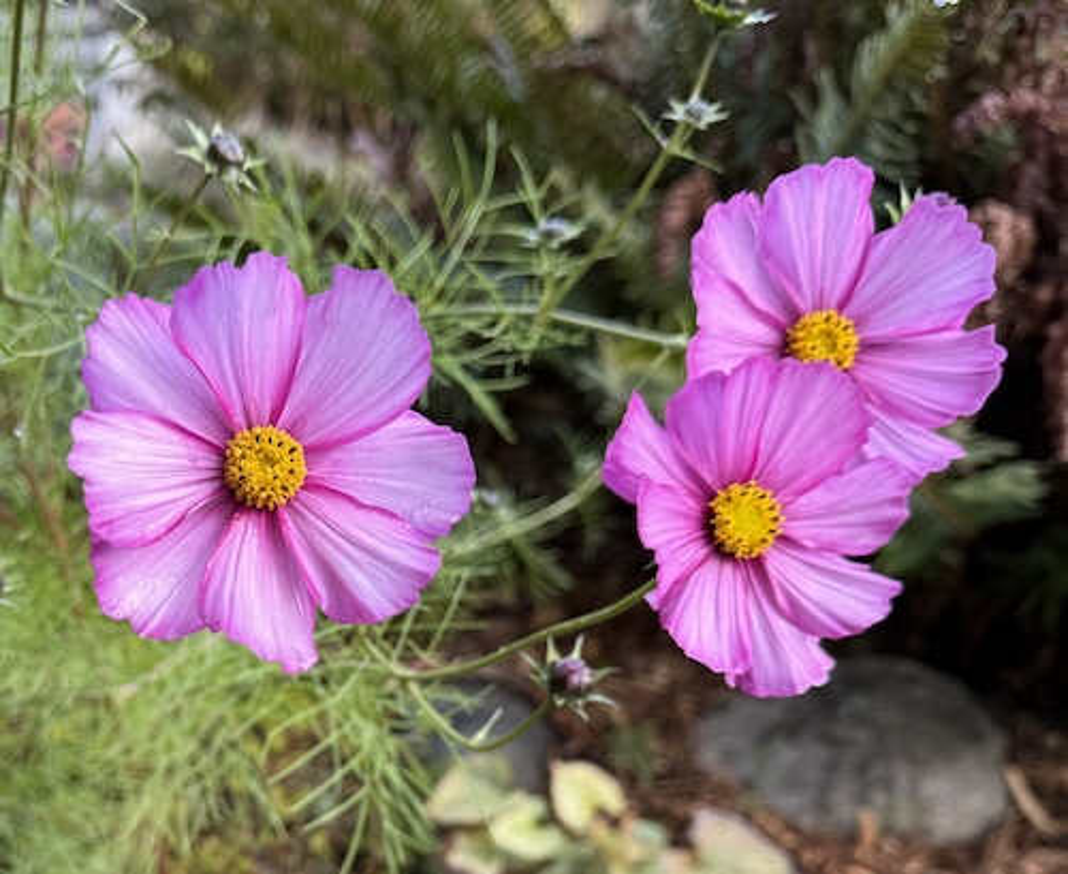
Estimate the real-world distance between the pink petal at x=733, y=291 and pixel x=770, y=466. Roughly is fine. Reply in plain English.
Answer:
The straight-line distance between the pink petal at x=733, y=291 and pixel x=770, y=466 is 0.04 m.
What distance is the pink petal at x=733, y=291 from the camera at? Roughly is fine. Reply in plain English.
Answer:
From where the picture was taken, the pink petal at x=733, y=291 is about 0.39 m away.
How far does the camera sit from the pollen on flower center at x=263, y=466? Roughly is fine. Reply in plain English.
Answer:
The camera sees the pollen on flower center at x=263, y=466 at a depth of 0.36 m.
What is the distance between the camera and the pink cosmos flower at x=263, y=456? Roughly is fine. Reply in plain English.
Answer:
From the lens, the pink cosmos flower at x=263, y=456 is about 0.36 m away.
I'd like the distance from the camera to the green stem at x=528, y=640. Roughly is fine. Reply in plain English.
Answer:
The green stem at x=528, y=640 lies at roughly 0.40 m from the camera.
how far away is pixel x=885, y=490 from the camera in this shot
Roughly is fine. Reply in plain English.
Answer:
The depth of pixel x=885, y=490 is 0.37 m.
